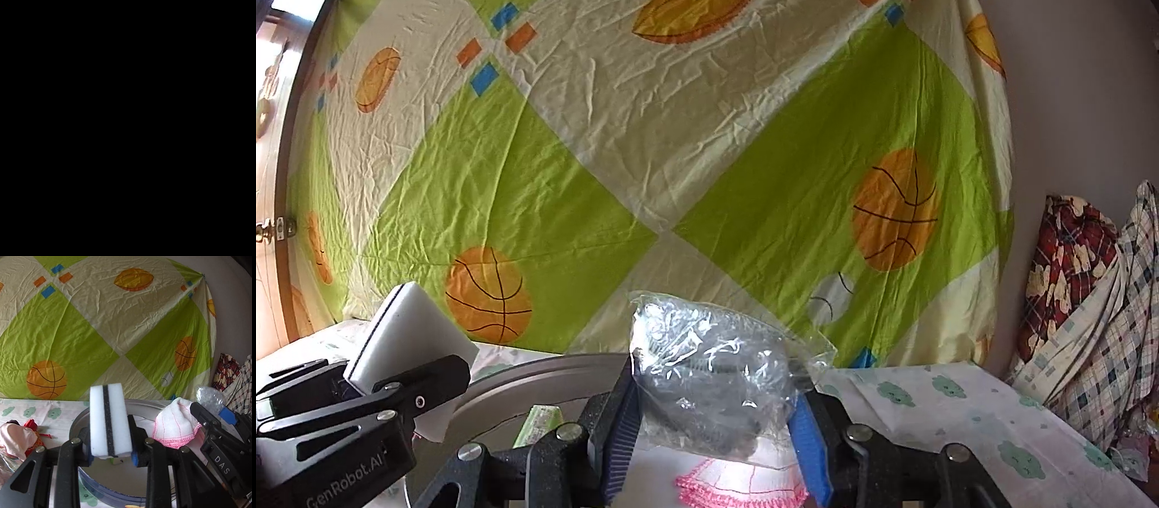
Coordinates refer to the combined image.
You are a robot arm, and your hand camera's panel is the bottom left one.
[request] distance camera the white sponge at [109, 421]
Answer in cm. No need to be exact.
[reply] 8 cm
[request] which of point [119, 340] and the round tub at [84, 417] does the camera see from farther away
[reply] point [119, 340]
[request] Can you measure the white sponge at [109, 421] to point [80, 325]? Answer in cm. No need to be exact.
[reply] 32 cm
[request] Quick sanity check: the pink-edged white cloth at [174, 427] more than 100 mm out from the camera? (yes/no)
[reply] yes
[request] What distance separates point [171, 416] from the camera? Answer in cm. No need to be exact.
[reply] 26 cm
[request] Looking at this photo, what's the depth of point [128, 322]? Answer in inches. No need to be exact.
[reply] 14 in
